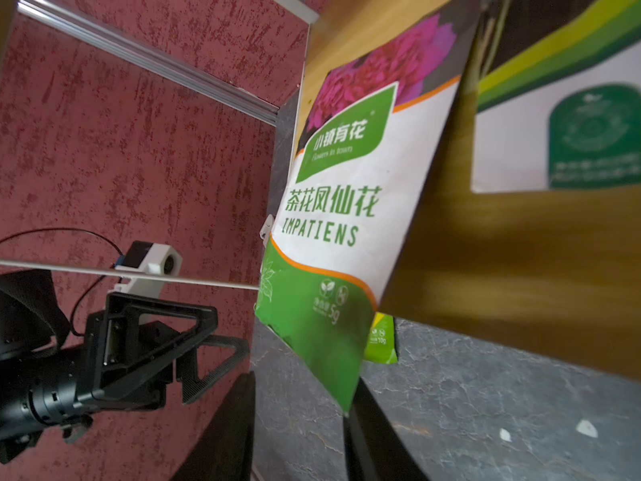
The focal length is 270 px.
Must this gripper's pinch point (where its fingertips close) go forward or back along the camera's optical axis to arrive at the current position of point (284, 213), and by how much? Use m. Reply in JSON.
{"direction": "forward", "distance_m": 0.048}

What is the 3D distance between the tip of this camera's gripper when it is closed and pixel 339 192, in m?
0.070

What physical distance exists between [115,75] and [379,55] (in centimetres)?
63.4

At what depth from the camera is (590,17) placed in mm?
74

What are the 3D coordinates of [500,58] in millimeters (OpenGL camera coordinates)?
(54, 52, -87)

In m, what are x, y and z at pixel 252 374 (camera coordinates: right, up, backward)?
(-0.024, -0.043, -0.092)

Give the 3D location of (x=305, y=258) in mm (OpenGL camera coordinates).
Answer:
(-7, -7, -112)

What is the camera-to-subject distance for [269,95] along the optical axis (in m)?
0.672

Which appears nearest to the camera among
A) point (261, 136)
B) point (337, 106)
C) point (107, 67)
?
point (337, 106)

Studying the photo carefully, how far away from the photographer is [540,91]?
79 millimetres

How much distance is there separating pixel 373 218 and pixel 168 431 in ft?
2.135

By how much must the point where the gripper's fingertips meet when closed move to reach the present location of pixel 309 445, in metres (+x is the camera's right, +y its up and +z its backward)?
(-0.009, -0.215, -0.283)

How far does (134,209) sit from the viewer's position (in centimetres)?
51.4

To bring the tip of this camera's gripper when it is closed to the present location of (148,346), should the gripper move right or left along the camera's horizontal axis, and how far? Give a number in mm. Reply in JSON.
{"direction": "left", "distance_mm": 128}

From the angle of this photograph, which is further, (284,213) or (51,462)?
(51,462)

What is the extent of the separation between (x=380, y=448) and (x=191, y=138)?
669 mm

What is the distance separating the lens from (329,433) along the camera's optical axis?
353 millimetres

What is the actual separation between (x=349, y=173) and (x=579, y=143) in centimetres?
6.3

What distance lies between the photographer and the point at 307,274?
0.351 ft

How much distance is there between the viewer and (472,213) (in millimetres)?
90

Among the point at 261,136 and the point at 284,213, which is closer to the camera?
the point at 284,213

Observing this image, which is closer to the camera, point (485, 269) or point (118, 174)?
point (485, 269)

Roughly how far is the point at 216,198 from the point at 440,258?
1.979 feet

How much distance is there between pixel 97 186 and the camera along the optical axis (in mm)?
478

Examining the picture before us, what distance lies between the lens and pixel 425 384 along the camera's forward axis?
0.265m

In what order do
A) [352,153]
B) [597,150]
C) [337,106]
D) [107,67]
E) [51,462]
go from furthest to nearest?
[107,67] → [51,462] → [337,106] → [352,153] → [597,150]

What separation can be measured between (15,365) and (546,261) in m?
0.345
